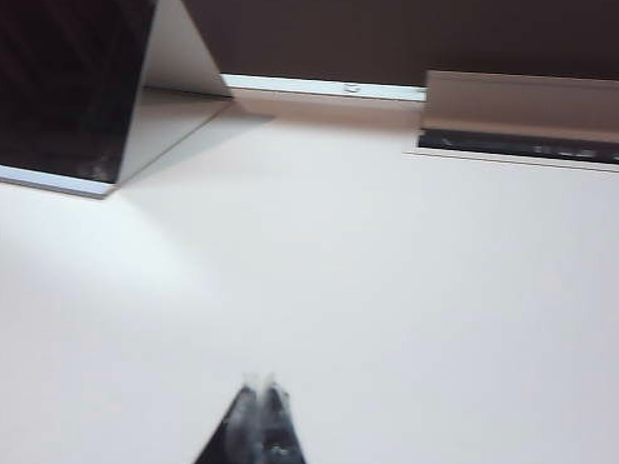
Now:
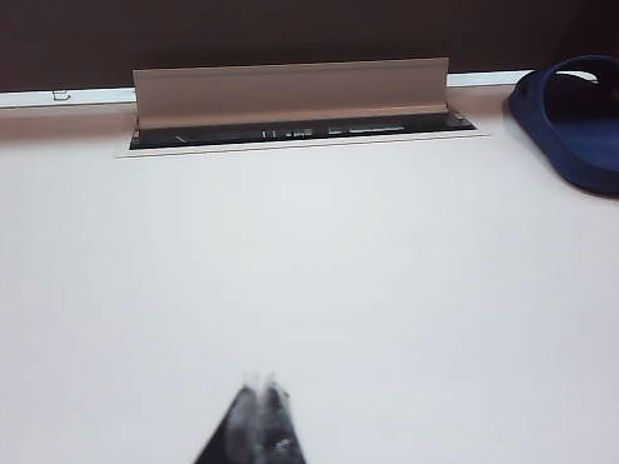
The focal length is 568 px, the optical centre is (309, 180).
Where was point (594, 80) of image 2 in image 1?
out of view
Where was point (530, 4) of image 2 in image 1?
out of view
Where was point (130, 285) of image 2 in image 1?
[423, 277]
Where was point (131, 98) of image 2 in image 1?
[421, 97]
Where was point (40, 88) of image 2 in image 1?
[341, 78]
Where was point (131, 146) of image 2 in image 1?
[419, 144]
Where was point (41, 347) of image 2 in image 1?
[347, 314]
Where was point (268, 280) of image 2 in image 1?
[566, 306]
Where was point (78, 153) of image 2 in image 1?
[369, 142]
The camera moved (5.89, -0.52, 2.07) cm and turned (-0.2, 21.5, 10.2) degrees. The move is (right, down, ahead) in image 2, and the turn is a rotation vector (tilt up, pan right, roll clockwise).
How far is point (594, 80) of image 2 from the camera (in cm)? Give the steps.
Same point in image 1: out of view, so can't triangulate
Depth by eye: about 59.8 cm
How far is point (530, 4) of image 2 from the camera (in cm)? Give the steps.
Same point in image 1: out of view, so can't triangulate
Depth by eye: about 68.2 cm
